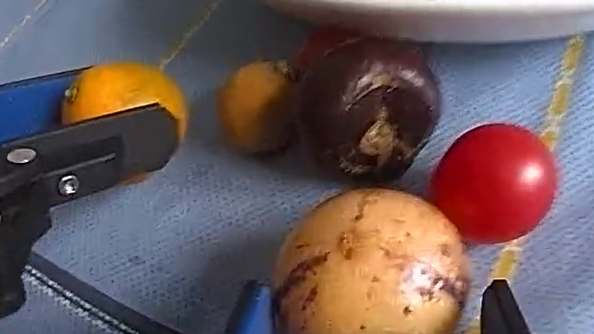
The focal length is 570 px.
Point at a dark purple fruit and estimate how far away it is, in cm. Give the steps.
Position in the image: (372, 109)
Endpoints: (295, 104), (439, 115)
Size in pixels = sqrt((439 - 295)^2 + (115 - 104)^2) = 144 px
Actual size ≈ 3.9 cm
Depth = focal length * actual size / size in pixels = 570 * 3.9 / 144 = 15.4 cm
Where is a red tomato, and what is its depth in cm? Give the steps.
Position in the image: (494, 180)
Endpoints: (456, 138), (538, 226)
Size in pixels = sqrt((538 - 456)^2 + (226 - 138)^2) = 120 px
Actual size ≈ 2.9 cm
Depth = focal length * actual size / size in pixels = 570 * 2.9 / 120 = 13.8 cm
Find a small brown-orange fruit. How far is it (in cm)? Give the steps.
Position in the image: (258, 106)
Endpoints: (258, 60), (258, 156)
Size in pixels = 156 - 60 = 96 px
Actual size ≈ 3.0 cm
Depth = focal length * actual size / size in pixels = 570 * 3.0 / 96 = 17.8 cm
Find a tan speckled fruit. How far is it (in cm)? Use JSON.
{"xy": [372, 280], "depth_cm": 11.2}
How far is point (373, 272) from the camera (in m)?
0.113
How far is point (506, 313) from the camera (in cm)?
10.4
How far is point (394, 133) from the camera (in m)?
0.156
